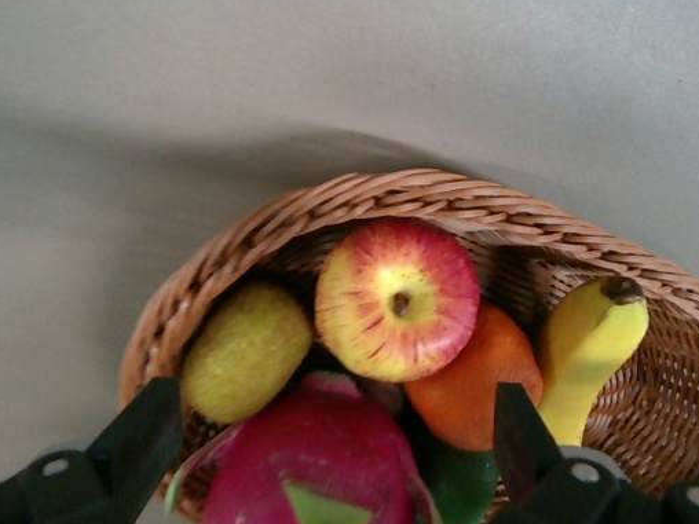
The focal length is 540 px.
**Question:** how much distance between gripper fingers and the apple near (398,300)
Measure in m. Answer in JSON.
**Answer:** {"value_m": 0.060}

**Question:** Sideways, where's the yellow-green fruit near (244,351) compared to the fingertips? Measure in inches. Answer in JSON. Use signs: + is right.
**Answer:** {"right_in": -1.7}

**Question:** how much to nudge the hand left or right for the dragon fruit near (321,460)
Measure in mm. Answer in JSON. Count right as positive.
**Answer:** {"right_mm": -11}

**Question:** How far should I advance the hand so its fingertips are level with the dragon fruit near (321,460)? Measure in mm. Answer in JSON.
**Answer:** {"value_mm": 53}

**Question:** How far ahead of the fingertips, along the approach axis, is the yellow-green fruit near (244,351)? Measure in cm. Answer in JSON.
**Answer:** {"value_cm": 5.9}

